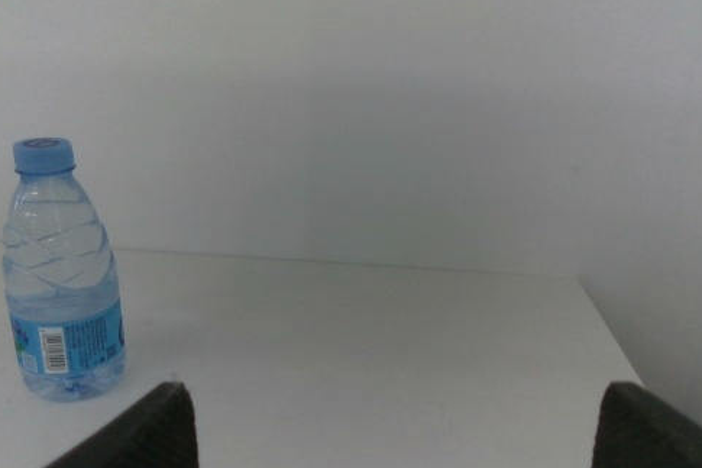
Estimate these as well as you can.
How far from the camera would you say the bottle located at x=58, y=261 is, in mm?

392 millimetres

